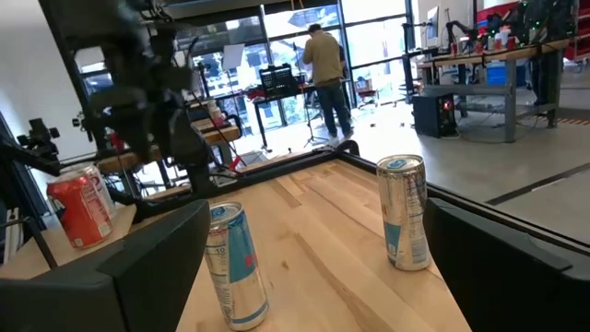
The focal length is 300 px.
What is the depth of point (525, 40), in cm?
275.4
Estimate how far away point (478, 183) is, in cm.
224.5
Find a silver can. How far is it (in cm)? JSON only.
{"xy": [400, 169], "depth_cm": 32.5}
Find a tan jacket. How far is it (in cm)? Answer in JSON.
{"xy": [323, 47], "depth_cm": 338.7}
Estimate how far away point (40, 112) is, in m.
3.090
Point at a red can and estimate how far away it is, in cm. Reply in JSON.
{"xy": [72, 193], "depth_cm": 47.4}
